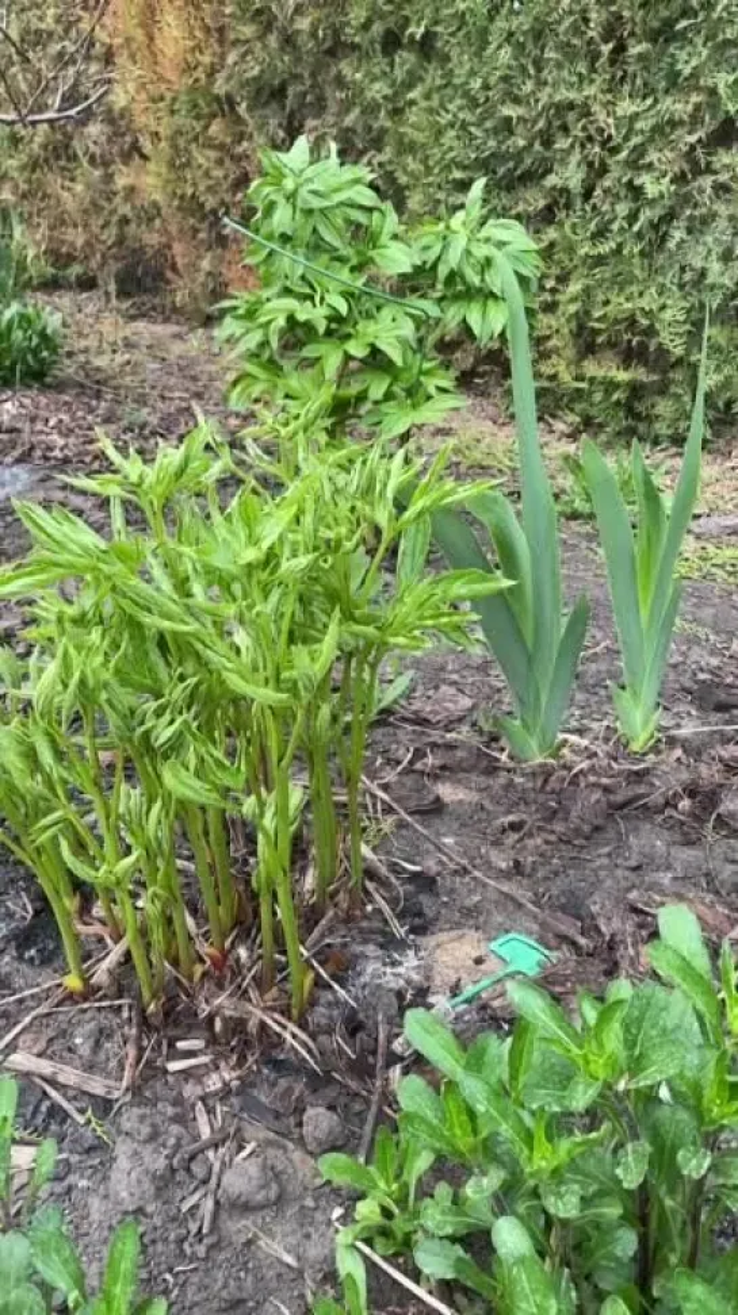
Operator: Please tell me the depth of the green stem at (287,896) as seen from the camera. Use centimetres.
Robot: 133.9 cm or so.
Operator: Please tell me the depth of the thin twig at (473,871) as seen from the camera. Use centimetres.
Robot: 158.8 cm or so.
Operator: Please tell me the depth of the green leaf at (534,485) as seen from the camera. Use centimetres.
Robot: 162.8 cm or so.
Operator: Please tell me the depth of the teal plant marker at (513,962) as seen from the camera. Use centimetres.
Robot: 147.6 cm or so.
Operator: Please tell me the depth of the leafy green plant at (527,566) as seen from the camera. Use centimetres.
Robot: 163.4 cm or so.
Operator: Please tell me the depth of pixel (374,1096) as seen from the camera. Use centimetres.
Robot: 137.4 cm or so.
